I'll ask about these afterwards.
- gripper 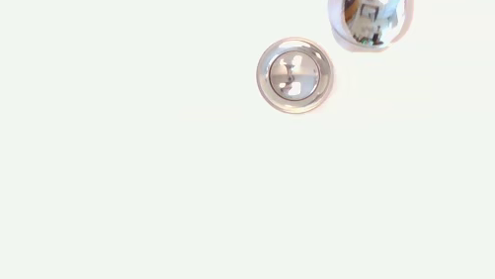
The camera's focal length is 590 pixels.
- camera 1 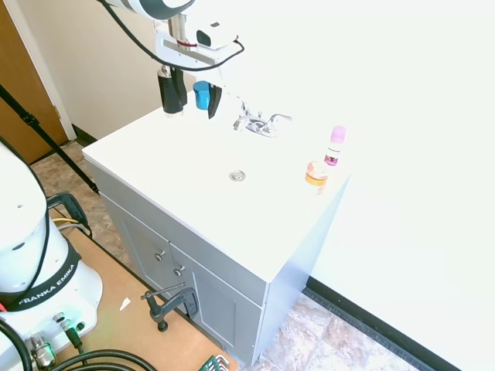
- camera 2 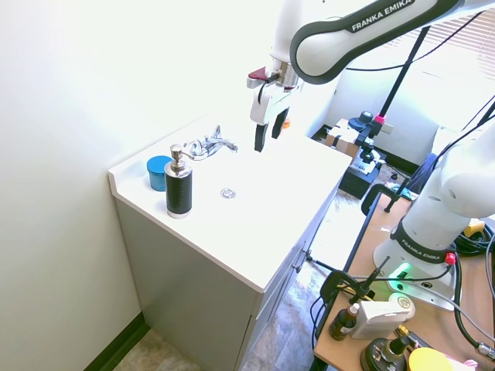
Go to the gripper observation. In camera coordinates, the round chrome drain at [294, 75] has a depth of 45.2 cm.
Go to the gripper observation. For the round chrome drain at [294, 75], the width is 5.8 cm.
